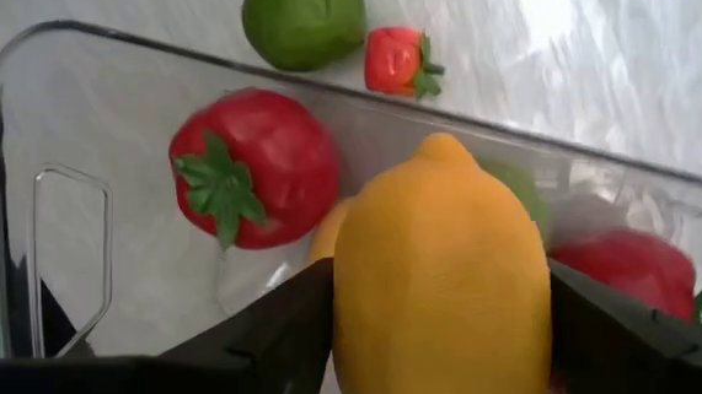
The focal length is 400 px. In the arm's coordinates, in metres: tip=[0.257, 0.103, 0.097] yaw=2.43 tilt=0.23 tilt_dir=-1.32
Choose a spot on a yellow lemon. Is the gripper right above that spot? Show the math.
Yellow lemon: pixel (443, 293)
Going straight down, the gripper lands at: (439, 277)
Offset right in the image ≈ 0.003 m
Offset up in the image ≈ 0.008 m, after correcting for the viewing angle (in raw pixels, the point is below the landing spot)
Image right, in the arm's axes = (cos(yaw), sin(yaw)) = (cos(2.43), sin(2.43)) = (-0.757, 0.653)
Image up, in the arm's axes = (-sin(yaw), cos(yaw)) = (-0.653, -0.757)
Move = offset right × image right + offset up × image up = 0.003 × (-0.757, 0.653) + 0.008 × (-0.653, -0.757) = (-0.007, -0.004) m
New position = tip + move = (0.257, 0.103) + (-0.007, -0.004) = (0.250, 0.099) m
Length of the move = √((-0.007)² + (-0.004)²) = 0.008 m
Lined up (within 0.02 m)? 0.008 < 0.02, so yes
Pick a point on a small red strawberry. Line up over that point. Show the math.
Small red strawberry: pixel (396, 61)
Going straight down, the gripper lands at: (439, 277)
Offset right in the image ≈ -0.026 m
Offset up in the image ≈ 0.065 m
Image right, in the arm's axes = (cos(yaw), sin(yaw)) = (cos(2.43), sin(2.43)) = (-0.757, 0.653)
Image up, in the arm's axes = (-sin(yaw), cos(yaw)) = (-0.653, -0.757)
Move = offset right × image right + offset up × image up = -0.026 × (-0.757, 0.653) + 0.065 × (-0.653, -0.757) = (-0.023, -0.066) m
New position = tip + move = (0.257, 0.103) + (-0.023, -0.066) = (0.234, 0.037) m
Length of the move = √((-0.023)² + (-0.066)²) = 0.070 m
Lined up to begin with (within 0.02 m)? 0.070 ≥ 0.02, so no
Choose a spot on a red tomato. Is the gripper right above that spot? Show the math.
Red tomato: pixel (252, 163)
Going straight down, the gripper lands at: (439, 277)
Offset right in the image ≈ -0.072 m
Offset up in the image ≈ 0.027 m
Image right, in the arm's axes = (cos(yaw), sin(yaw)) = (cos(2.43), sin(2.43)) = (-0.757, 0.653)
Image up, in the arm's axes = (-sin(yaw), cos(yaw)) = (-0.653, -0.757)
Move = offset right × image right + offset up × image up = -0.072 × (-0.757, 0.653) + 0.027 × (-0.653, -0.757) = (0.037, -0.067) m
New position = tip + move = (0.257, 0.103) + (0.037, -0.067) = (0.294, 0.036) m
Length of the move = √(0.037² + (-0.067)²) = 0.077 m
Lined up (within 0.02 m)? 0.077 ≥ 0.02, so no
